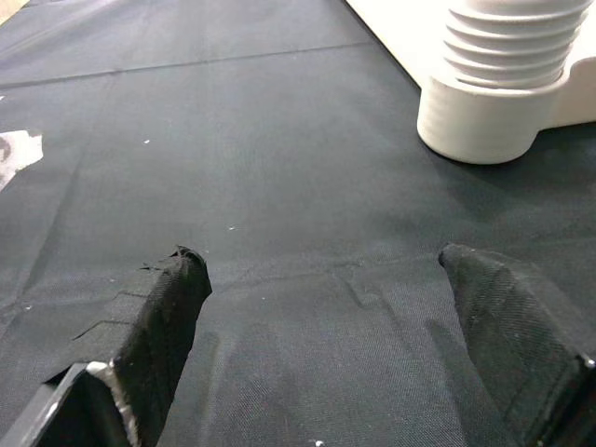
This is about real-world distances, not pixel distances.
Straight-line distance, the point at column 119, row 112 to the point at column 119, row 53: 10 centimeters.
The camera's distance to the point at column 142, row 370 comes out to 7 centimeters.
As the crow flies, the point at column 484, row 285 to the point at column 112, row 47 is 35 centimeters.
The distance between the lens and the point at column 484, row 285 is 8 centimeters.
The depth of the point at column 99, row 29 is 35 centimeters.
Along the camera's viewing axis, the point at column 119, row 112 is 25 centimeters out.
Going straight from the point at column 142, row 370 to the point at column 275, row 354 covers 7 centimeters.
